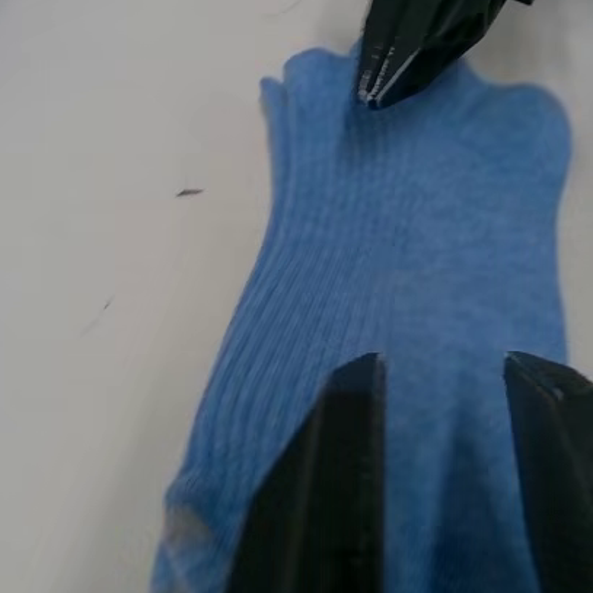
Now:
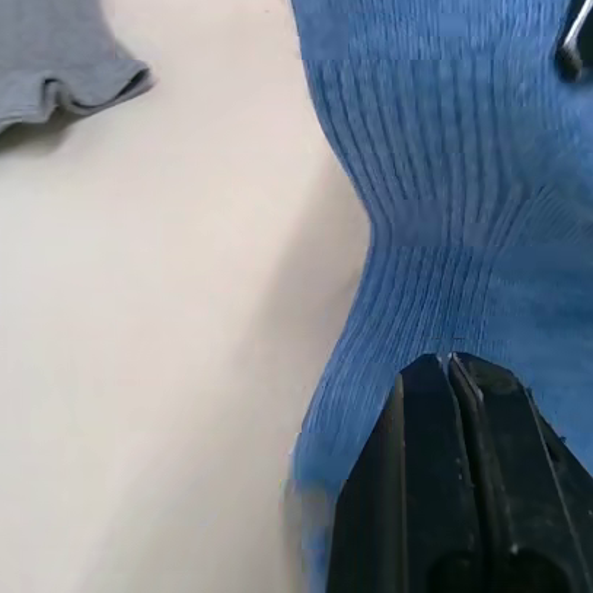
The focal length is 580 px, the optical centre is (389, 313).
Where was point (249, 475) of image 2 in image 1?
[53, 320]
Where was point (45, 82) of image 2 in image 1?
out of view
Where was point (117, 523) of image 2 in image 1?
out of view
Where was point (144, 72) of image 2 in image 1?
out of view
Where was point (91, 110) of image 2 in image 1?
out of view
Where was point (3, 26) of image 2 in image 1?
out of view
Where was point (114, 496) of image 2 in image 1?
out of view
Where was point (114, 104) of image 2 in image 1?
out of view
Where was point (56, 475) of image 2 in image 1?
out of view
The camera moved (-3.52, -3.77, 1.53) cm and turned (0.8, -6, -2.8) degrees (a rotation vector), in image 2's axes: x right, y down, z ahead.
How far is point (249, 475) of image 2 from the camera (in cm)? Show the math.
Match in image 1: (53, 320)
Lens distortion: small
Without the rotation = (53, 320) rotated by (-0.8, 6, 2.8) degrees = (130, 313)
Shift in y = 313 − 475 = -162 px
Pixels from centre = 313 − 313 = 0 px
Depth = (focal length × move down − pixels from centre × move ahead) ÷ shift = (580 × (-3.77) − 0 × 1.53) ÷ (-162) = (-2186.6 − 0) ÷ (-162) = -2186.6 ÷ (-162) = 13.5 cm
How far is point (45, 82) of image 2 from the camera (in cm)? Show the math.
Match in image 1: out of view, so can't triangulate
Depth ≈ 21.0 cm
